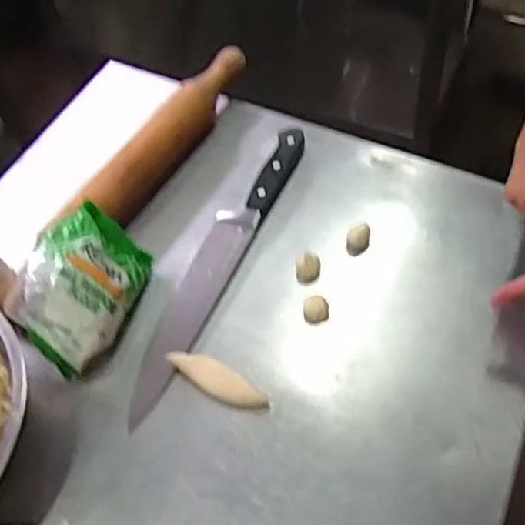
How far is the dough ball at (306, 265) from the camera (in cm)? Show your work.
Edges: (307, 251), (307, 283)
Actual size across the view ≈ 3.2 cm
Apparent size = 283 − 251 = 32 px
Focal length ≈ 620 px
Depth = focal length × actual size ÷ apparent size = 620 × 3.2 ÷ 32 = 62.0 cm
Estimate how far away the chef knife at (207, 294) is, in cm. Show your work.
Edges: (299, 128), (129, 424)
Actual size across the view ≈ 34.1 cm
Apparent size = √((299 − 129)² + (424 − 128)²) = 341 px
Depth = focal length × actual size ÷ apparent size = 620 × 34.1 ÷ 341 = 62.0 cm
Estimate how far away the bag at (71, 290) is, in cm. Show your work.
Edges: (128, 235), (29, 339)
Actual size across the view ≈ 12.9 cm
Apparent size = √((128 − 29)² + (339 − 235)²) = 144 px
Depth = focal length × actual size ÷ apparent size = 620 × 12.9 ÷ 144 = 55.5 cm
